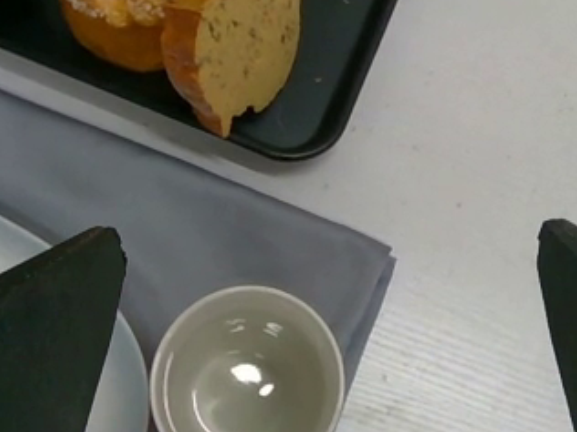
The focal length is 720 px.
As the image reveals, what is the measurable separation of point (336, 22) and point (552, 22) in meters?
0.165

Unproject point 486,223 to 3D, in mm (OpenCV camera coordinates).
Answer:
(128, 5, 459)

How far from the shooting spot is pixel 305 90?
0.474 meters

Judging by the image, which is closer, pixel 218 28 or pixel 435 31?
pixel 218 28

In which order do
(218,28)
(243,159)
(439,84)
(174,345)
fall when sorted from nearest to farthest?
1. (174,345)
2. (218,28)
3. (243,159)
4. (439,84)

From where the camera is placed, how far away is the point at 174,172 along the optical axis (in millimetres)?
439

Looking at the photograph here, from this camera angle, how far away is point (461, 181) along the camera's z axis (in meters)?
0.467

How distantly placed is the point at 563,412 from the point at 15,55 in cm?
39.9

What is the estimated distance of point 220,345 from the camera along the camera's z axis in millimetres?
344

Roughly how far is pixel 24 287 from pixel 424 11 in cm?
44.3

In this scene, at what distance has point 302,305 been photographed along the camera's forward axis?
12.90 inches

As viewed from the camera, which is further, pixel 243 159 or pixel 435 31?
pixel 435 31

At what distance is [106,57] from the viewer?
456mm

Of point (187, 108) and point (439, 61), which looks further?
point (439, 61)

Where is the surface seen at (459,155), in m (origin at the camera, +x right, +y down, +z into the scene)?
(0.114, -0.040, 0.472)

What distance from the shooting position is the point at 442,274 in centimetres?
44.5

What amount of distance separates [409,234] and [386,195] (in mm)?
29

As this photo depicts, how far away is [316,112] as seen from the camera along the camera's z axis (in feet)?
1.541

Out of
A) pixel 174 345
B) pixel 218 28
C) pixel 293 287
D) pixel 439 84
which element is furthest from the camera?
pixel 439 84

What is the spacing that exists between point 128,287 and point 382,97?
20.3 cm

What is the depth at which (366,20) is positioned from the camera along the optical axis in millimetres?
495

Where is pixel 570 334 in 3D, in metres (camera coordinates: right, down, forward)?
(0.049, 0.021, 0.124)

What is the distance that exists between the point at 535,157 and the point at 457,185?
6.2 cm
